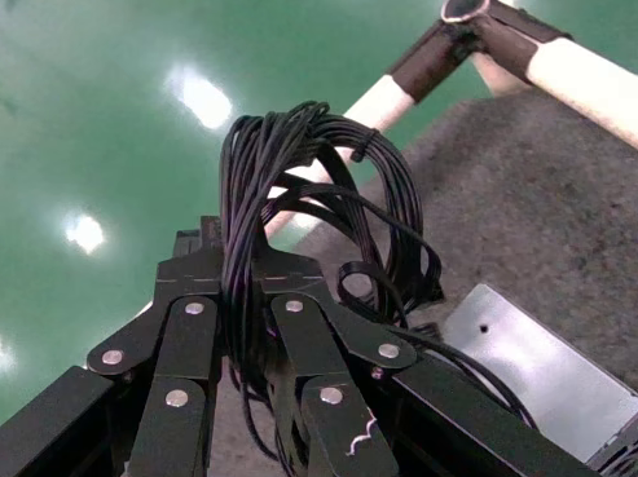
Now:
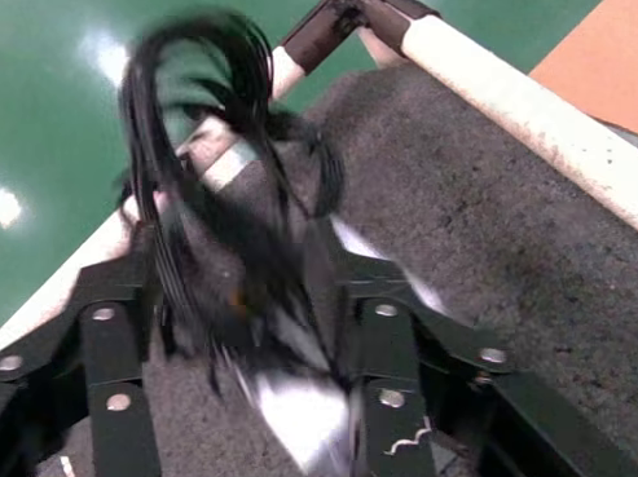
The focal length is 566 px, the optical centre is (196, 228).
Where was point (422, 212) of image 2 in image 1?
[550, 253]
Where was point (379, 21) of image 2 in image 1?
[501, 46]
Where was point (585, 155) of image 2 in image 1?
out of view
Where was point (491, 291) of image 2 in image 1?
out of view
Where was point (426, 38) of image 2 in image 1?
[556, 62]
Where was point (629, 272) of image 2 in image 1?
out of view
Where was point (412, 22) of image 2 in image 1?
[539, 46]
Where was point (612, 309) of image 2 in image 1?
out of view
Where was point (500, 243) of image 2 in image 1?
out of view
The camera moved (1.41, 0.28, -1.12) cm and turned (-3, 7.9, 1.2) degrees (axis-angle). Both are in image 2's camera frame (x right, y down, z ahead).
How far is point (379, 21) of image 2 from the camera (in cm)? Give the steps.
Same point in image 1: (501, 46)
Lens distortion: small
With the camera's turn undone = (501, 46) rotated by (3, -7.9, -1.2) degrees = (407, 20)
Shift in x = 407 - 379 = 28 px
Pixels from centre = 407 - 196 = 211 px
Depth = (focal length * move right - pixels from centre * move ahead) / shift = (566 * 1.41 - 211 * (-1.12)) / 28 = (798.06 - (-236.32)) / 28 = 1034.38 / 28 = 36.9 cm
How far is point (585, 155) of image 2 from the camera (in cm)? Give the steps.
Same point in image 1: out of view, so can't triangulate
Estimated depth ≈ 26.2 cm
